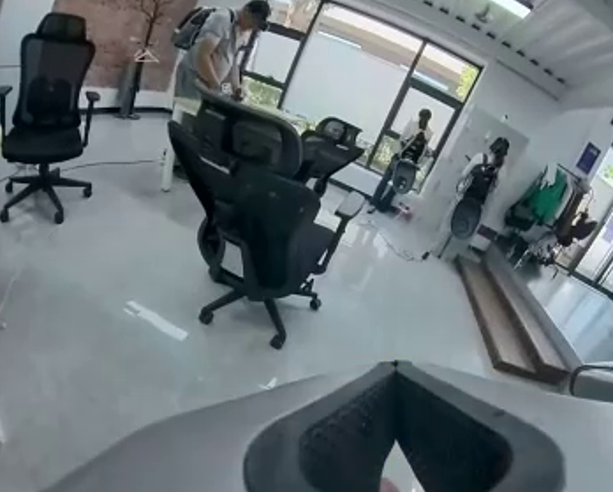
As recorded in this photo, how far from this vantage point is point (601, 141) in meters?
2.228

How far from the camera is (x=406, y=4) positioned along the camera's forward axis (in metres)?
2.554

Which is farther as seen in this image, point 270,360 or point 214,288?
point 214,288

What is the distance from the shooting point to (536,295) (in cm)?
242.5

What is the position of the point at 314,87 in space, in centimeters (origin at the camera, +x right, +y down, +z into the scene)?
(1.6, -239.4, 372.2)

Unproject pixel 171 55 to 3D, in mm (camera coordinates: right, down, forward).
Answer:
(-2345, -2945, 3736)

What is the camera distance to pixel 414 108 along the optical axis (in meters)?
3.390

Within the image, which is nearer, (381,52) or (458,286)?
(458,286)

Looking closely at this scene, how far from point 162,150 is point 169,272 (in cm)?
204.7

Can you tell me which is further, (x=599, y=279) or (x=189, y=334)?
(x=599, y=279)

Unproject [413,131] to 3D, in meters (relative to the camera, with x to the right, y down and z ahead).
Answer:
(1.300, -1.485, 3.020)

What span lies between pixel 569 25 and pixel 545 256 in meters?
3.163

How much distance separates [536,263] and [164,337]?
15.679ft

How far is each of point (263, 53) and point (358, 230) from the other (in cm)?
325.8

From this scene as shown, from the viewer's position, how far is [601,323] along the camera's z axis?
2.237 meters

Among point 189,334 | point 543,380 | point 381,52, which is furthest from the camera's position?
point 381,52

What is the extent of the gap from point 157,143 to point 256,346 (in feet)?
9.486

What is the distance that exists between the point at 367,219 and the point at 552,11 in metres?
3.049

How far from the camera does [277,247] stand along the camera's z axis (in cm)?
91.1

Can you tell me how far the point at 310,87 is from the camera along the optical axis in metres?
3.738

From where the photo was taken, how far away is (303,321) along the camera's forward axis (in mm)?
1490

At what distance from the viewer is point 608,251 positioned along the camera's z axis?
299.1 centimetres

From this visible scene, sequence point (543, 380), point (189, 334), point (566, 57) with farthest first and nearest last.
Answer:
point (566, 57) > point (543, 380) > point (189, 334)
